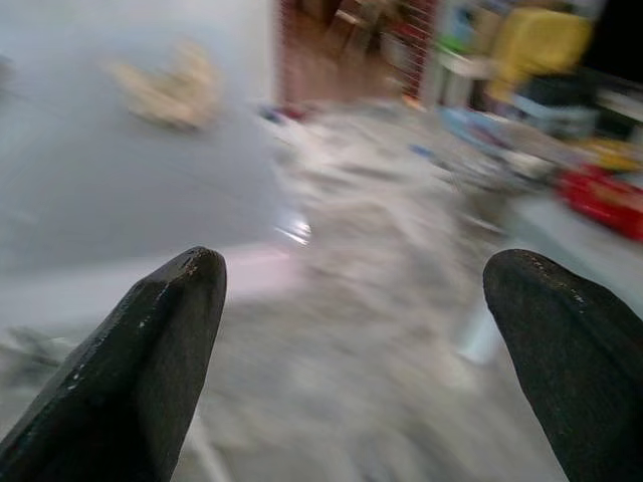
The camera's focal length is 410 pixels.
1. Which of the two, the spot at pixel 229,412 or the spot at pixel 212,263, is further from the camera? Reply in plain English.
The spot at pixel 229,412 sits farther back.
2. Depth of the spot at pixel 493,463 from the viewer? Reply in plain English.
0.858 metres from the camera.
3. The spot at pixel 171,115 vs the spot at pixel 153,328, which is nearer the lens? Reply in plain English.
Closer: the spot at pixel 153,328
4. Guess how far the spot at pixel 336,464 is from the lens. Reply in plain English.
0.863 metres.
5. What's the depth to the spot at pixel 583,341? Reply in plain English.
It's 0.067 metres away.
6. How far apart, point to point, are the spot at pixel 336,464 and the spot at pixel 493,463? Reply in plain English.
roughly 0.332 metres
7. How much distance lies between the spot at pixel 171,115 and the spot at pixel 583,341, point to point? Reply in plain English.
Around 0.453 metres.
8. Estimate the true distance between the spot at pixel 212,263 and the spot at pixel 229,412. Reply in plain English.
approx 0.974 metres
